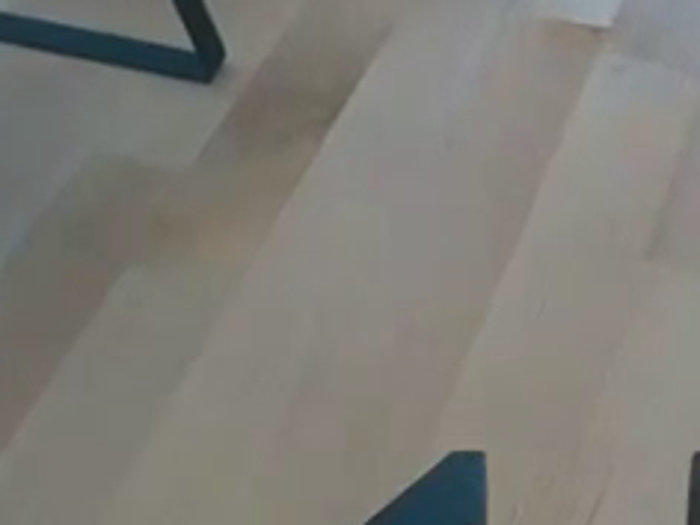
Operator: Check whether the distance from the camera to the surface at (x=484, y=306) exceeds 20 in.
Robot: no
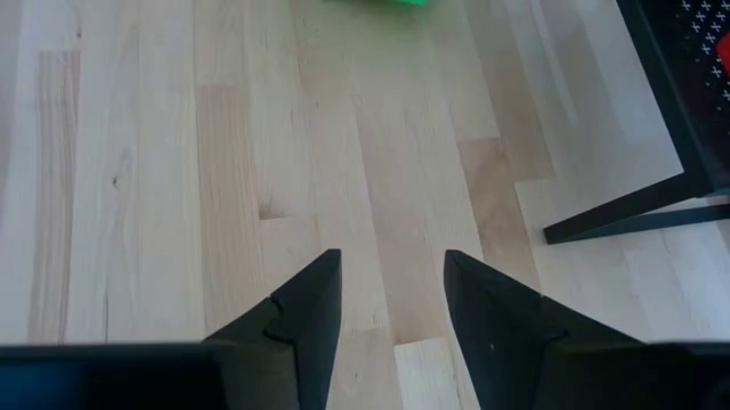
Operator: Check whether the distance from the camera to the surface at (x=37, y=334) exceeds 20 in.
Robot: no
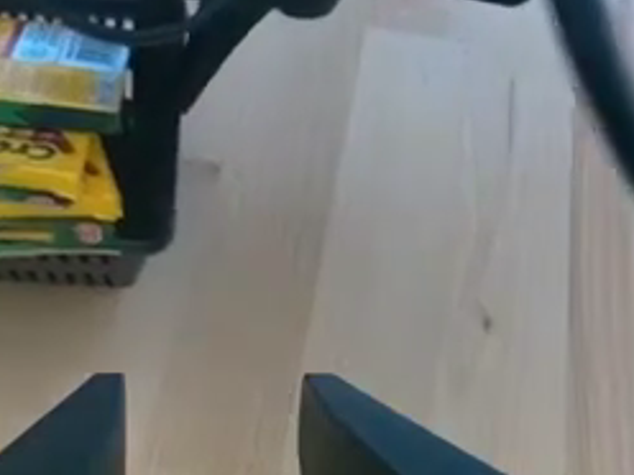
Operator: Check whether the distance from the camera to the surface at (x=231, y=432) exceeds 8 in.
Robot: yes
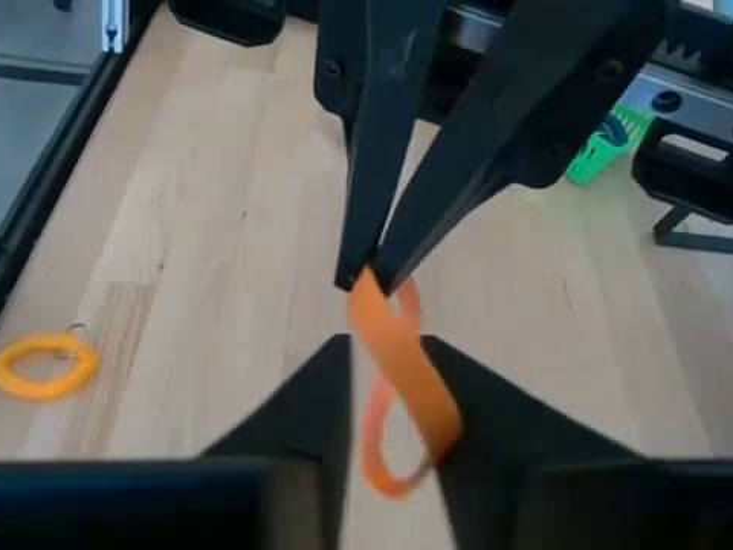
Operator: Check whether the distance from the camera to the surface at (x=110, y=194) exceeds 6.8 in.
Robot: yes
